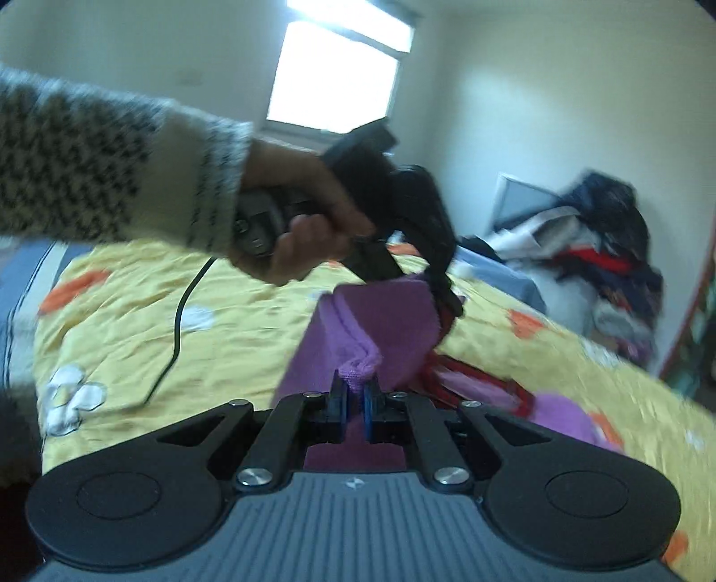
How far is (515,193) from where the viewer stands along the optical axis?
2307mm

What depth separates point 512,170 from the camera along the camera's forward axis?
2.32m

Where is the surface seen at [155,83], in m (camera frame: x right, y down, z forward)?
(-1.201, -1.305, 1.426)

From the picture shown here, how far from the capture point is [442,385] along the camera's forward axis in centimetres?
36.0

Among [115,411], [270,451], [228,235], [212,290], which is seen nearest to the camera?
[270,451]

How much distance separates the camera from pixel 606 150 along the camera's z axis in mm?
1652

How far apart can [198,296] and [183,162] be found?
317 mm

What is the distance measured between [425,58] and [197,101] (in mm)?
2076

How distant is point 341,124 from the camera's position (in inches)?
92.87

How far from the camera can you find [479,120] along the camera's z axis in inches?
97.23

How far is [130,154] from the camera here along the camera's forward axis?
13.9 cm

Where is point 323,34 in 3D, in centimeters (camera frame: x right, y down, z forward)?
(-23.5, -197.5, 189.5)

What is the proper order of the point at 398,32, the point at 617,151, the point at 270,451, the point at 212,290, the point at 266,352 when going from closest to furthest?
1. the point at 270,451
2. the point at 266,352
3. the point at 212,290
4. the point at 617,151
5. the point at 398,32

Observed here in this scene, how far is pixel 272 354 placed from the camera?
0.36 meters

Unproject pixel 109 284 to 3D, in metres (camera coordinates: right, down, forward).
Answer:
(-0.370, -0.025, 0.404)

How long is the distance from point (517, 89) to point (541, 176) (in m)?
0.80

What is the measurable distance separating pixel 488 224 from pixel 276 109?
6.141ft

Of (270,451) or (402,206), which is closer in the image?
(270,451)

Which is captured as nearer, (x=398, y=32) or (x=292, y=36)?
(x=292, y=36)

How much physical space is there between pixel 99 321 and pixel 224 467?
0.39m

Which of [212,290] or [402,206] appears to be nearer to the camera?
[402,206]

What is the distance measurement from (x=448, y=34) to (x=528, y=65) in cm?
97.7

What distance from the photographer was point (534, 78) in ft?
6.39
